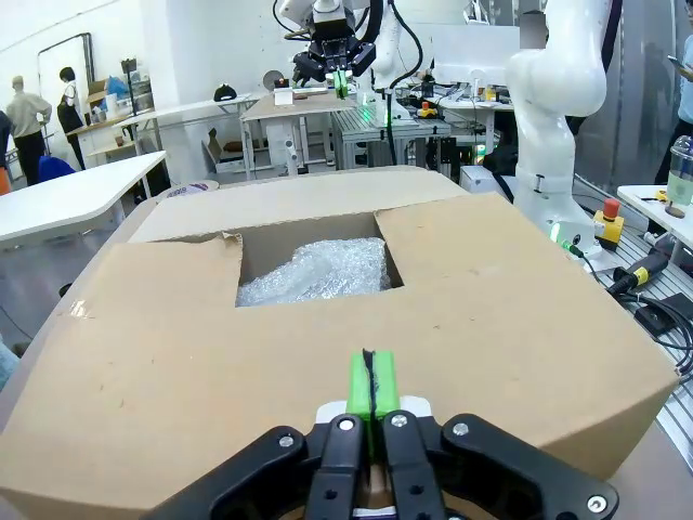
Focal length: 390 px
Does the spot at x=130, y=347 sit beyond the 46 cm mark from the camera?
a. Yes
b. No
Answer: b. No
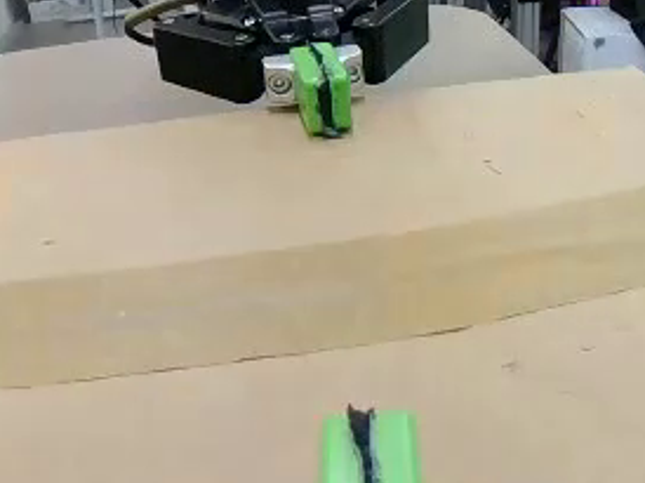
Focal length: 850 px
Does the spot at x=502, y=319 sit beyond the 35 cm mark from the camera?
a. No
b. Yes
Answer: a. No
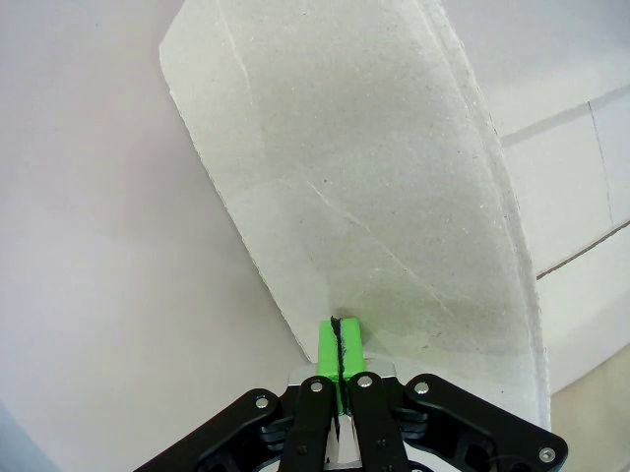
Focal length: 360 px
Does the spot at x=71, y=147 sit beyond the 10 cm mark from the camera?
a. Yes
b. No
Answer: a. Yes
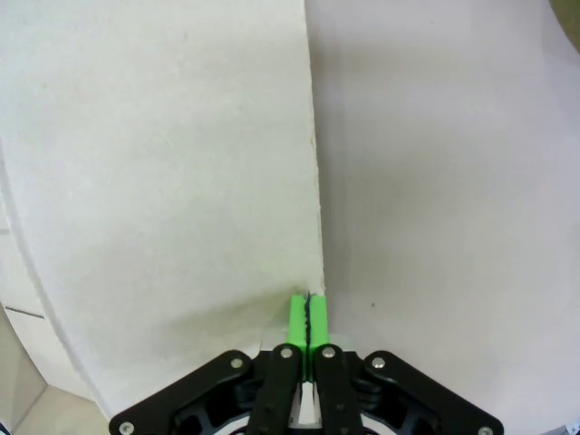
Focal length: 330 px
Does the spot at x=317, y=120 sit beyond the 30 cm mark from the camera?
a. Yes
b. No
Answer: b. No
